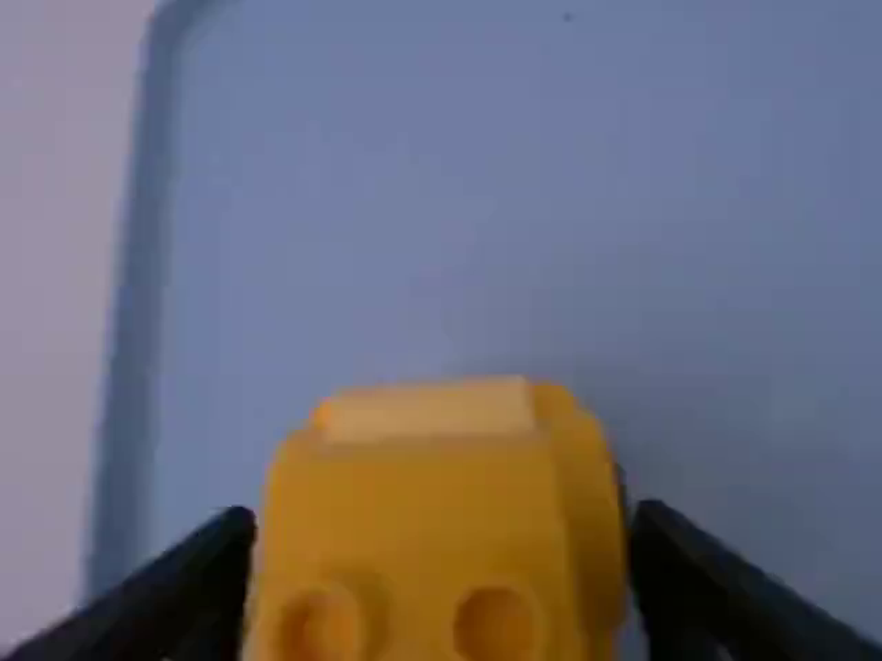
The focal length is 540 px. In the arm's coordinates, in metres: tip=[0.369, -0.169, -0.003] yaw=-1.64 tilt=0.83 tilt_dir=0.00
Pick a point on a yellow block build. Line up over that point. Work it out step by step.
Yellow block build: at (426, 497)
Where the gripper would land: (446, 534)
Offset right in the picture: about 0.000 m
Offset up in the picture: about 0.004 m
Picture right, in the arm's axes = (cos(yaw), sin(yaw)) = (cos(-1.64), sin(-1.64)) = (-0.069, -0.998)
Picture up, in the arm's axes = (-sin(yaw), cos(yaw)) = (0.998, -0.069)
Move = offset right * picture right + offset up * picture up = 0.000 * (-0.069, -0.998) + 0.004 * (0.998, -0.069) = (0.004, 0.000) m
Goal = tip + move = (0.369, -0.169) + (0.004, 0.000) = (0.373, -0.169) m
Length of the move = sqrt(0.004^2 + 0.000^2) = 0.004 m
Lined up already (within 0.02 m)? 0.004 < 0.02, so yes
